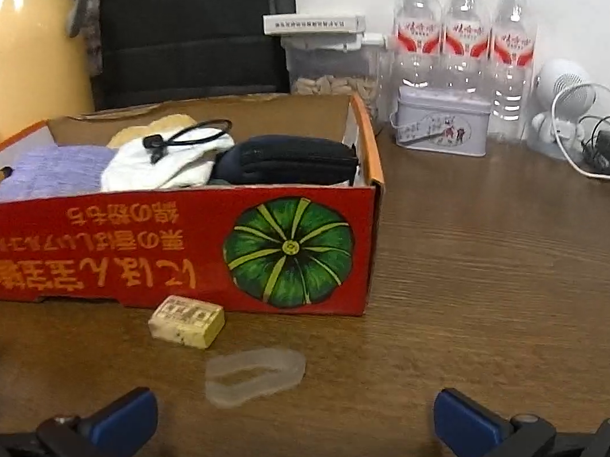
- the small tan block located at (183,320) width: 2 centimeters
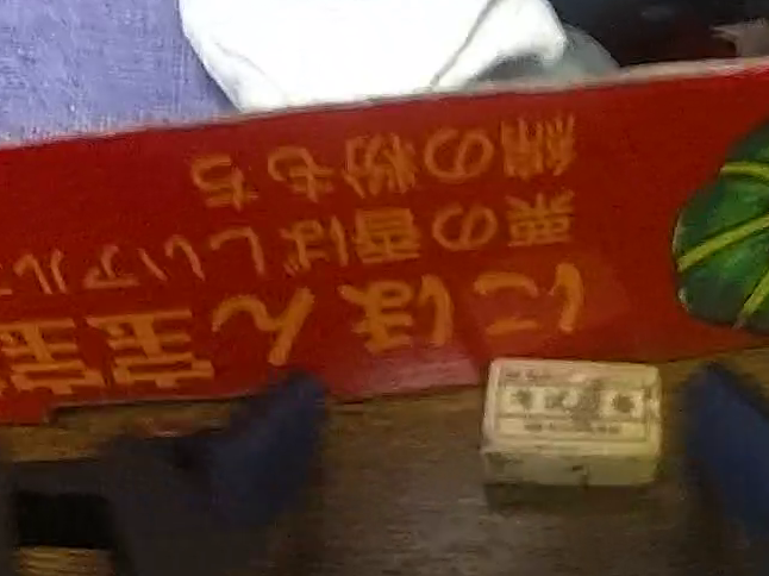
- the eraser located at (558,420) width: 3 centimeters
